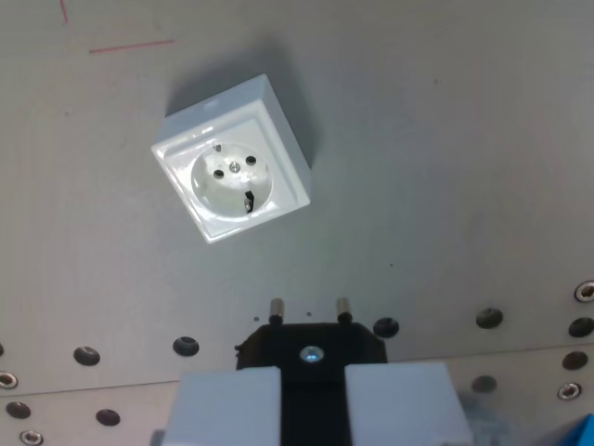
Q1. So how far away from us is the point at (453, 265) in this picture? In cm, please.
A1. 36.6cm

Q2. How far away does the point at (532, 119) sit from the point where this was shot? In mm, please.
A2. 322mm

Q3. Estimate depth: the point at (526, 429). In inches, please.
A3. 17.4in

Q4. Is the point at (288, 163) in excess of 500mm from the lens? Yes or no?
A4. no

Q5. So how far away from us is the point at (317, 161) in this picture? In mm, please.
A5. 330mm

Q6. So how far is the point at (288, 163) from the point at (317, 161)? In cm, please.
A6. 5.5cm

